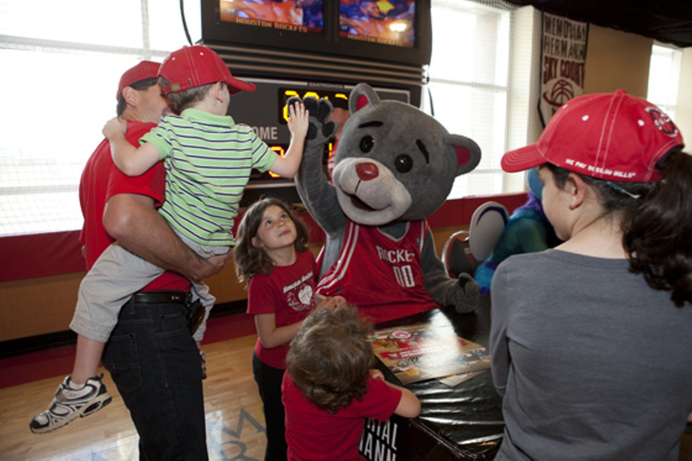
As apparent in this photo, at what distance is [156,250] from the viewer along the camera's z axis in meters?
1.12

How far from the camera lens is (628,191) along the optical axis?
2.42 feet

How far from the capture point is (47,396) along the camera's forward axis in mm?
2514

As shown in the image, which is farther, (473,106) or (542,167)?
(473,106)

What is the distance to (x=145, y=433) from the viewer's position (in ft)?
3.82

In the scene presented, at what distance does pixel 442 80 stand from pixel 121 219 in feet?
15.5

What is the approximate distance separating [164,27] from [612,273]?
3.73 metres

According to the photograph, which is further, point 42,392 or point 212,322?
point 212,322

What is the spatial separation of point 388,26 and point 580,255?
141 inches

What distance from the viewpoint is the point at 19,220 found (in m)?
3.11

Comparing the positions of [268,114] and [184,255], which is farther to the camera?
[268,114]

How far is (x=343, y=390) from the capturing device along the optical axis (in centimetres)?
107

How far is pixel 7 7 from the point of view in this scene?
9.45ft

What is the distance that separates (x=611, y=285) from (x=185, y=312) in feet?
3.28

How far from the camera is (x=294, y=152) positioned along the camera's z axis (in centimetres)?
138

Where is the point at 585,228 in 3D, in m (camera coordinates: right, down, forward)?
(0.39, 0.00, 0.76)

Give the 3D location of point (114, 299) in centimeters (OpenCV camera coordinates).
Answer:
(-56, 17, 113)

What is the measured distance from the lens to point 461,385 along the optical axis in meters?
1.27

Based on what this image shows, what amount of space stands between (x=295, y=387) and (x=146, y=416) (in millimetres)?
371

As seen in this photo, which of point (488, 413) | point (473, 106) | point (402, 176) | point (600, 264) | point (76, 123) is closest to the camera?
point (600, 264)

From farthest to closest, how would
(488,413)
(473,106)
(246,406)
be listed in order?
(473,106), (246,406), (488,413)

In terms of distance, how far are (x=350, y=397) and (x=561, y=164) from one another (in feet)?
2.24

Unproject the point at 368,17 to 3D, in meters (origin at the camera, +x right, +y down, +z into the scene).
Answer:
(0.18, -1.71, 3.75)
